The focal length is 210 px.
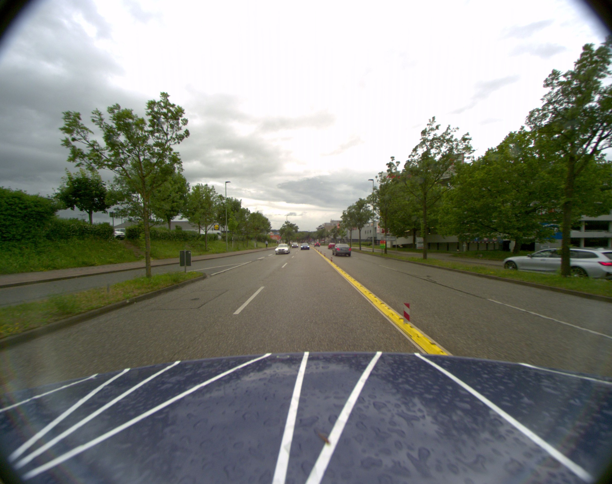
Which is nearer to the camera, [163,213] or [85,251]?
[85,251]

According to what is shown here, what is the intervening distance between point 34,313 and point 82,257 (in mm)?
12073

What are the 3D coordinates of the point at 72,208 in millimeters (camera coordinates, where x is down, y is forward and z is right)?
(-2605, 15742, -17210)

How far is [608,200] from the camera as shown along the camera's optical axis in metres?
18.6

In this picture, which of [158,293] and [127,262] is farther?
[127,262]

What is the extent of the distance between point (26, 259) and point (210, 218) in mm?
18825

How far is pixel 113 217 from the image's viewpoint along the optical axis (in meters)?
16.4

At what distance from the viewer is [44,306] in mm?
5332

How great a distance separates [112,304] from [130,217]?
13.5m

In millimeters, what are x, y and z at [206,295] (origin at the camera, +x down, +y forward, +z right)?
(1712, 7297, -3408)

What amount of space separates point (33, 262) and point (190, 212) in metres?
22.8

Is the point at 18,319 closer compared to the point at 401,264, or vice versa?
the point at 18,319

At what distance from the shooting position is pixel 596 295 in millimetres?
6455

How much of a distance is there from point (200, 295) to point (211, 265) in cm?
915

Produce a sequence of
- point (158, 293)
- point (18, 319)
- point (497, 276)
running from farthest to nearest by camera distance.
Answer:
point (497, 276)
point (158, 293)
point (18, 319)

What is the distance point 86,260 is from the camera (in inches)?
513

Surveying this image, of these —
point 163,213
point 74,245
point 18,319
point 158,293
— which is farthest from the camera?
point 163,213

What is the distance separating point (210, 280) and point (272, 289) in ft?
12.9

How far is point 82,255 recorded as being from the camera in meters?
13.6

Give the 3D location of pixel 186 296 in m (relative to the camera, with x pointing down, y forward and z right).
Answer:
(1.76, 7.22, -4.06)

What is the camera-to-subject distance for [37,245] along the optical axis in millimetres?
11572

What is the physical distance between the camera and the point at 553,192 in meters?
17.4

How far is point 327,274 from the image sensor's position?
10975 mm
